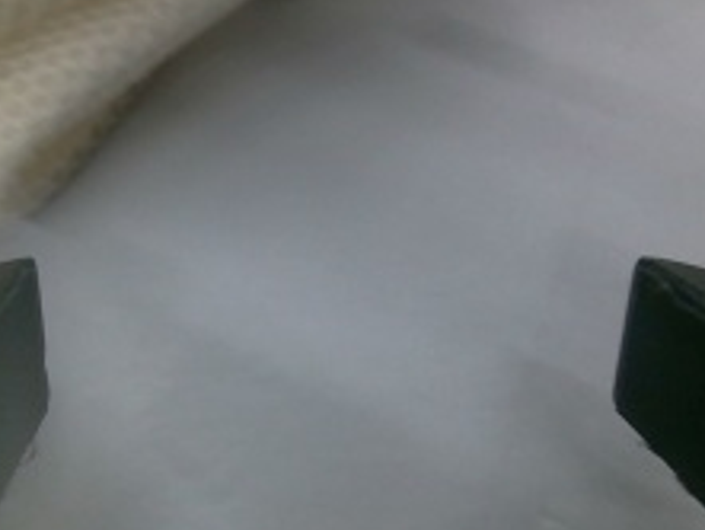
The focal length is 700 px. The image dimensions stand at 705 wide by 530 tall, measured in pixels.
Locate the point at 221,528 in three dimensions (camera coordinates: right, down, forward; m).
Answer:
(-0.022, 0.045, 0.116)

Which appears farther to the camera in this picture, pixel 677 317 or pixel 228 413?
pixel 228 413

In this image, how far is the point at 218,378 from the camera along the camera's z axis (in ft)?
0.42

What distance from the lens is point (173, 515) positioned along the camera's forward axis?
117mm

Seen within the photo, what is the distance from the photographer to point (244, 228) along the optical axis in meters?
0.14

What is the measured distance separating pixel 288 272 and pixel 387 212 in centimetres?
2.4

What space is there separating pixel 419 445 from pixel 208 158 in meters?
0.07

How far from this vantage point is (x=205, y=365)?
0.13 metres

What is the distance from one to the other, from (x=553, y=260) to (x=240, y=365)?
0.211 feet

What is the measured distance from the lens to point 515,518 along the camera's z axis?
0.12 meters

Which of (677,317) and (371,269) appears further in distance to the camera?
(371,269)

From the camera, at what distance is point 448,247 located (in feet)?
0.46

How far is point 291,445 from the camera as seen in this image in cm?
12.3

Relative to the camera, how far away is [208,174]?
0.14 m

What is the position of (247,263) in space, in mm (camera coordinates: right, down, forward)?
(-21, 0, 137)

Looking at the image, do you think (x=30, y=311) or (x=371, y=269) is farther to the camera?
(x=371, y=269)

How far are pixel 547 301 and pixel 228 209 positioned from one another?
65 millimetres

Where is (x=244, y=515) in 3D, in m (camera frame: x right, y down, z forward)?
(-0.019, 0.043, 0.117)

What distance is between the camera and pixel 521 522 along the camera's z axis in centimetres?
12.0
